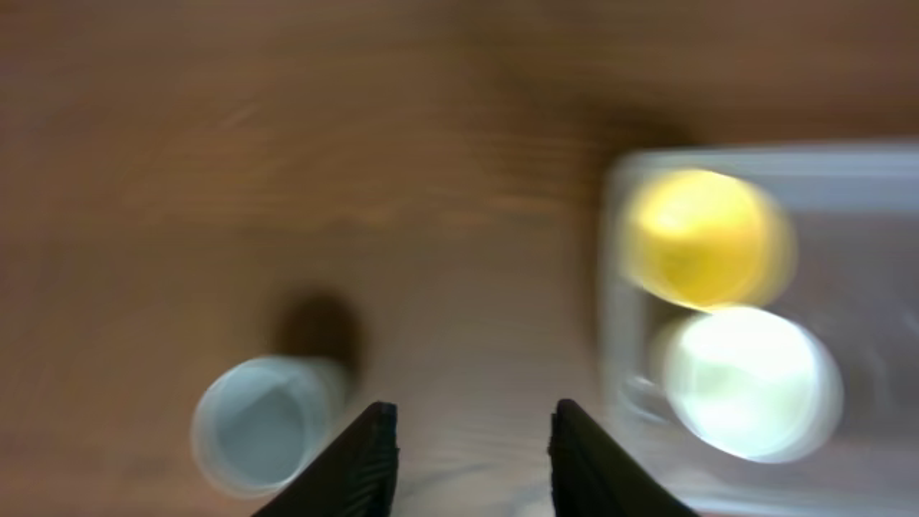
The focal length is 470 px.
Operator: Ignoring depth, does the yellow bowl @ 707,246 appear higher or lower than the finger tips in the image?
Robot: In the image, the yellow bowl @ 707,246 appears higher than the finger tips.
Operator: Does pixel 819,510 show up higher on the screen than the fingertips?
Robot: No.
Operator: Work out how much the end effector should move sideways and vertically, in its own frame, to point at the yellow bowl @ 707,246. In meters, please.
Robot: Move the gripper 0.149 meters to the right and 0.045 meters down.
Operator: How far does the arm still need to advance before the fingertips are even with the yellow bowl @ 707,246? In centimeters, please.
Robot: Close to 18.8 centimeters.
